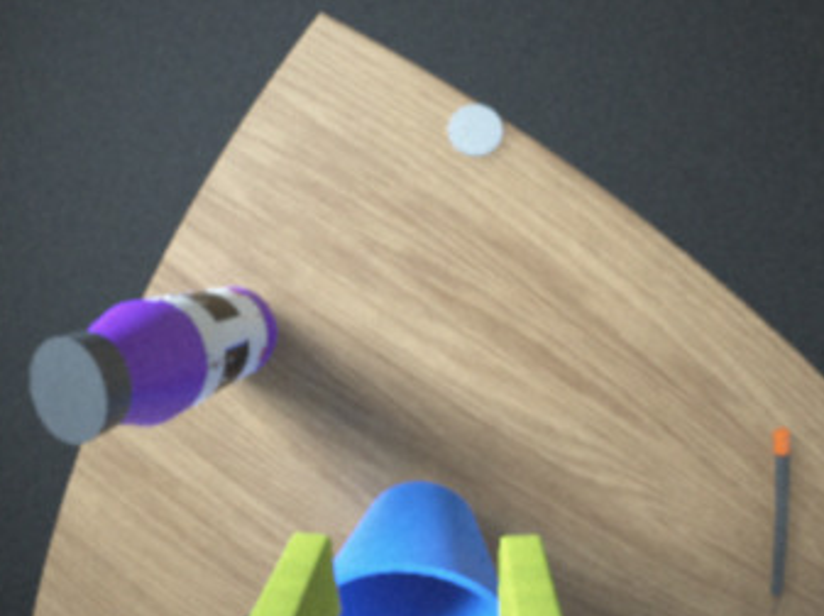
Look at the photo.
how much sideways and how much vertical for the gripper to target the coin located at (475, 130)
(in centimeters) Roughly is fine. right 2 and up 13
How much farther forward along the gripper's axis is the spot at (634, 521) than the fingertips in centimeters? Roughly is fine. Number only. 13
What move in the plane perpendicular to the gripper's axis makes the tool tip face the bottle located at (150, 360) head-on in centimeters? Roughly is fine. left 8 and up 5
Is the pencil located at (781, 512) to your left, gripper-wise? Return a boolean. false
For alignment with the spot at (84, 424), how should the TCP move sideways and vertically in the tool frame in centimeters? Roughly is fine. left 9 and up 3
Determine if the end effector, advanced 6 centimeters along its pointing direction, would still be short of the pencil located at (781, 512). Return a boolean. true
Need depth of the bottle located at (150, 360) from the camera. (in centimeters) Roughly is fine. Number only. 14
